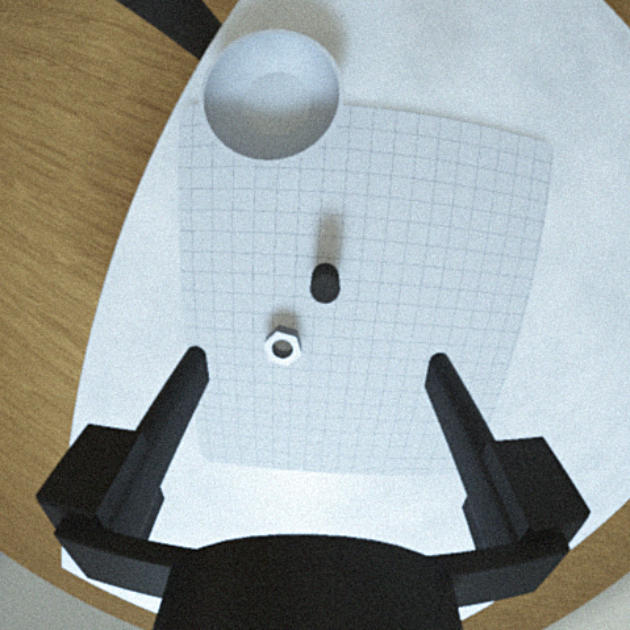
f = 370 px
What's the depth to the bowl near x=271, y=96 (millimeters)? A rough figure will do. About 220 mm.
Distance from camera to the nut near x=278, y=353: does it exceed 700 mm? no
If I'm looking through this camera, how far away is the cap near x=325, y=283 (millimeters)? A rough figure will do. Estimated at 240 mm.
